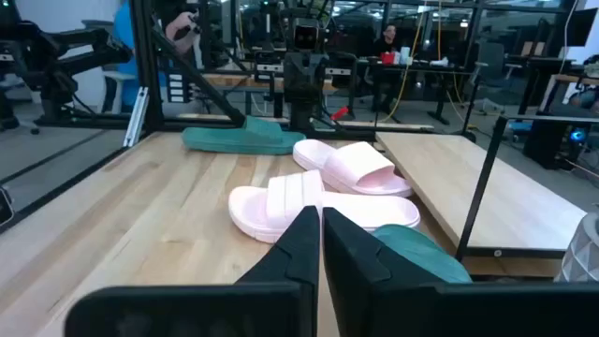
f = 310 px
1. How far past the fingertips, in the pointing direction, is the teal slide at pixel (426, 253)? Give it in millimetres.
151
2. right of the claw: the teal slide at pixel (426, 253)? (yes/no)
Yes.
